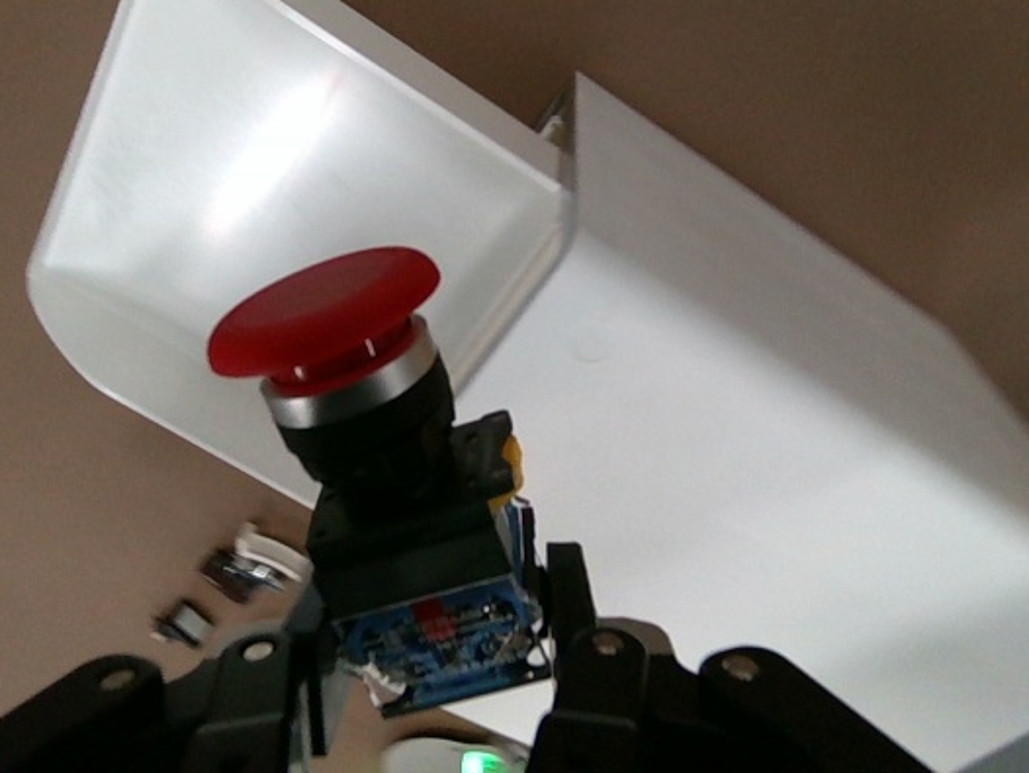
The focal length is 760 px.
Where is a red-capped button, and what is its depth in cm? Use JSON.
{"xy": [315, 331], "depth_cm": 11.1}
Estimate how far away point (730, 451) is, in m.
0.31
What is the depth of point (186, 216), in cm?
44.5
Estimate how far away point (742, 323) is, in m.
0.30
